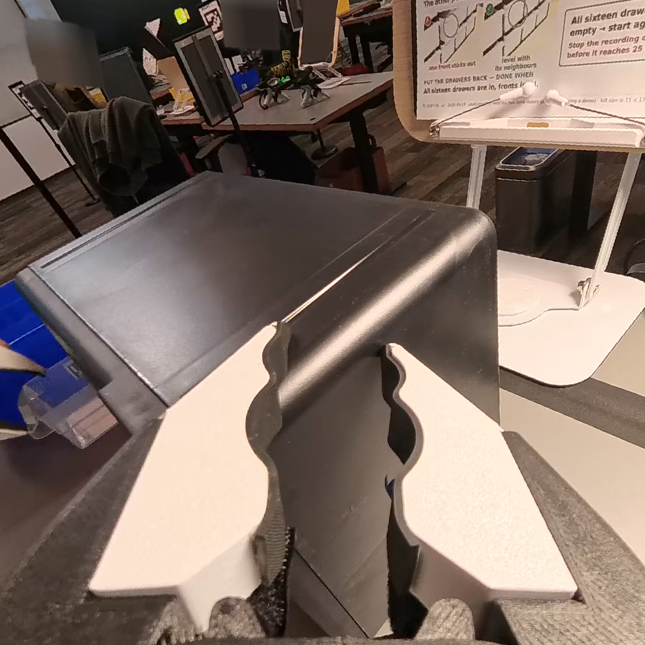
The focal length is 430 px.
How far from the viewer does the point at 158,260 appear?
0.24 meters

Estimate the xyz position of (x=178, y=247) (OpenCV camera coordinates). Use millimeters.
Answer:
(-80, -39, 249)

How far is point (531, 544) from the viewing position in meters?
0.07

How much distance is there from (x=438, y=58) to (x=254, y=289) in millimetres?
356

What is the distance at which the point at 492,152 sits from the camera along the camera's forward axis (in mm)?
3005

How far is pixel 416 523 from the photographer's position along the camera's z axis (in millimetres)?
69

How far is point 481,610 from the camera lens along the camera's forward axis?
0.06 meters

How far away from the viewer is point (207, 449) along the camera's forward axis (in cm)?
8.6

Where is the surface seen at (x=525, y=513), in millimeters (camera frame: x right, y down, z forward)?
(36, 34, 70)

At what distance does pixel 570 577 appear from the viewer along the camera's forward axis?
0.194 feet

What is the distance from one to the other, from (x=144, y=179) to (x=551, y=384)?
2137 millimetres

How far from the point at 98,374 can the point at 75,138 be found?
7.913ft

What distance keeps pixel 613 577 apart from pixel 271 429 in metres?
0.08

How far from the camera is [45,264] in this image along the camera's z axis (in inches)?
11.25

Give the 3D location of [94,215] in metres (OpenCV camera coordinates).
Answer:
(-2.379, -1.063, 4.769)

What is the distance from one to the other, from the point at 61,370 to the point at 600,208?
2384mm

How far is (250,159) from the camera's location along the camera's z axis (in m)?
2.62
